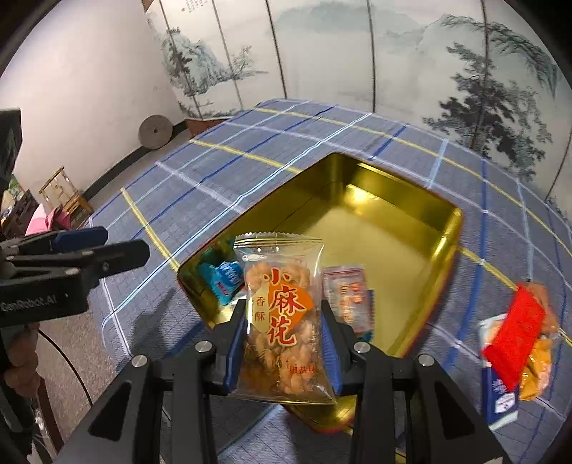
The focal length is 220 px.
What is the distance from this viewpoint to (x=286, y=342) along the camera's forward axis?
0.095 metres

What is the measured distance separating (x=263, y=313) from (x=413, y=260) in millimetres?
176

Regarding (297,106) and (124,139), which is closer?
(297,106)

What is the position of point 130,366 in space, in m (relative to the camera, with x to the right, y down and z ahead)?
(-0.055, 0.043, 0.057)

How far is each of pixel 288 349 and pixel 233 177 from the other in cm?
29.8

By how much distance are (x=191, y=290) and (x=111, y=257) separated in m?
0.093

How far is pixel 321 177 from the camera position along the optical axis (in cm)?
25.9

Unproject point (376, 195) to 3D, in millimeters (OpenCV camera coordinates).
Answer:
(119, -65, 252)

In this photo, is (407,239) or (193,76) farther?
(193,76)

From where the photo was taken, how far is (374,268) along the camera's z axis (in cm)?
20.1

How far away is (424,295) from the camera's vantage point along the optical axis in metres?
0.174

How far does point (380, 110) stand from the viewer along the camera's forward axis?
2.648 ft

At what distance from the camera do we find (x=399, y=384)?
0.061m

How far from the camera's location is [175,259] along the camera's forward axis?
248mm

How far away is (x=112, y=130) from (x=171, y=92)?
3.017 ft

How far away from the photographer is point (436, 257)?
0.195 meters

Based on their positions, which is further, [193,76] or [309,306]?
[193,76]

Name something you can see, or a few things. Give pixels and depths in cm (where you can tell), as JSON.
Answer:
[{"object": "blue packet", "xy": [223, 276], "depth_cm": 19.1}, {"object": "gold tin", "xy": [393, 228], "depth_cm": 22.6}, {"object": "red packet", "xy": [513, 335]}, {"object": "red-and-white packet", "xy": [348, 300], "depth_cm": 13.9}]
